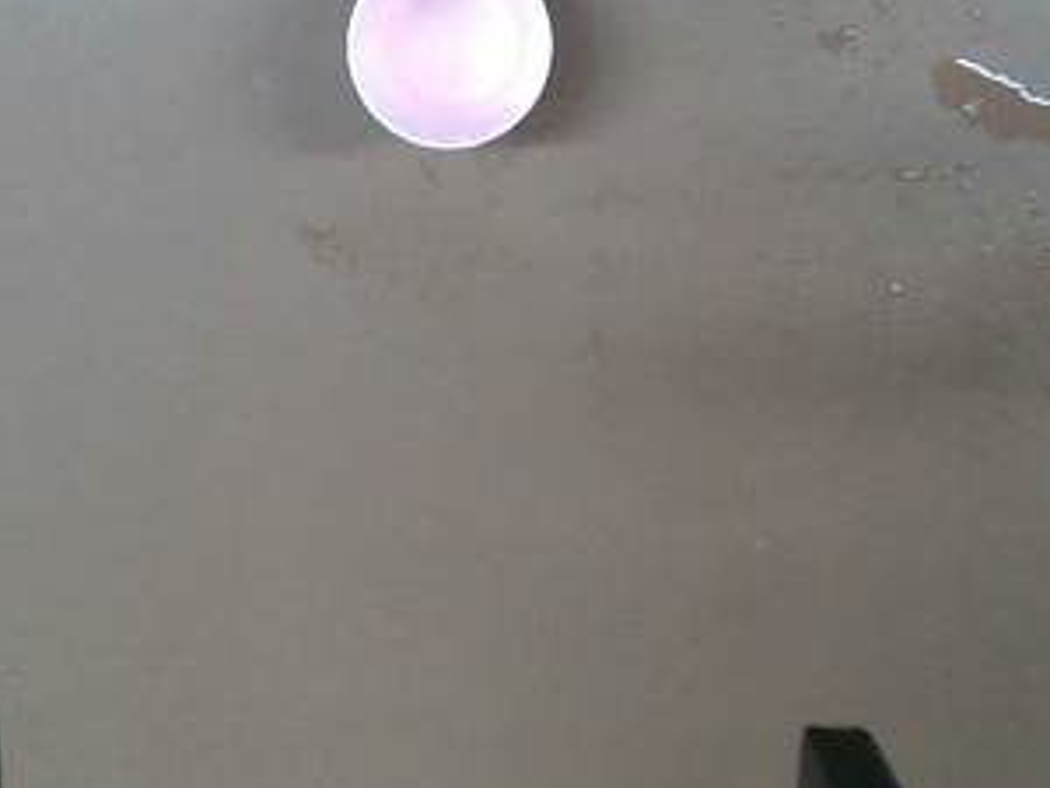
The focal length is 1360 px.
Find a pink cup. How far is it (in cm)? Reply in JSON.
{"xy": [449, 43], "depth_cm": 57.5}
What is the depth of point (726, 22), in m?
0.587
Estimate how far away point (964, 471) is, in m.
0.627
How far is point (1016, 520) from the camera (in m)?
0.632
